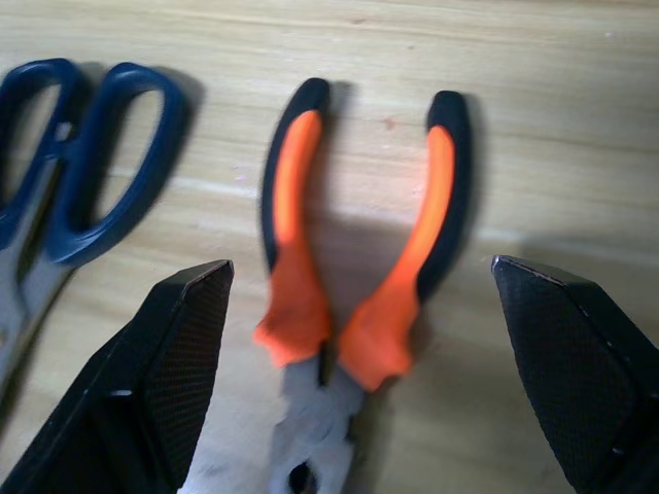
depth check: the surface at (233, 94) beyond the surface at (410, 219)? yep
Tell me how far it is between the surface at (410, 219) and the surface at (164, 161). 9.0 centimeters
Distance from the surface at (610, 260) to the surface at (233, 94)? 13.9 centimeters
